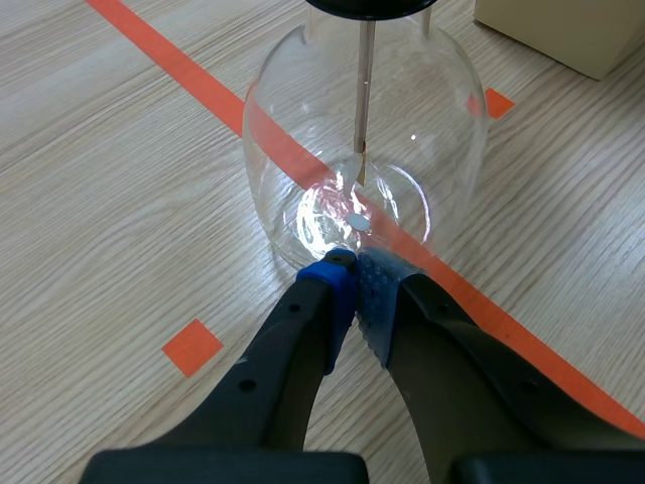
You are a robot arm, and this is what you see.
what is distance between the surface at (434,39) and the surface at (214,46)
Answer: roughly 14.8 centimeters
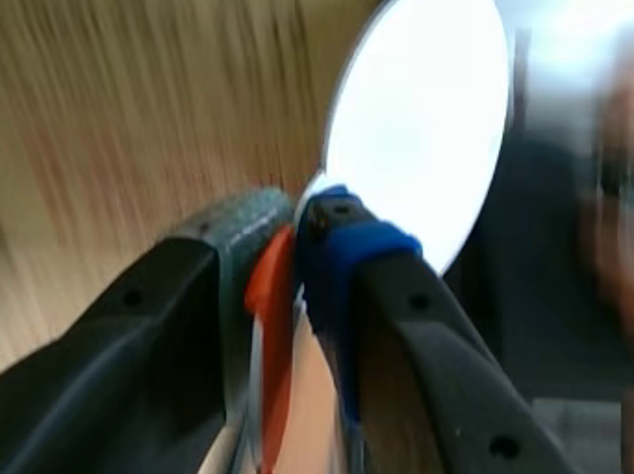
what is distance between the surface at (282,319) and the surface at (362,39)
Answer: roughly 5.7 centimeters
